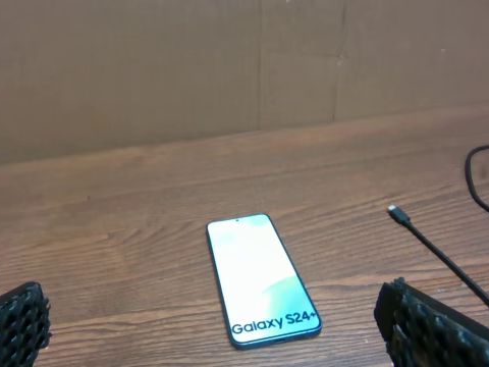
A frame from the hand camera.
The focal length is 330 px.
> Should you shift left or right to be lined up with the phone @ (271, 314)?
right
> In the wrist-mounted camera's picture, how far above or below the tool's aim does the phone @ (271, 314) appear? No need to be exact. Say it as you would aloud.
down: six inches
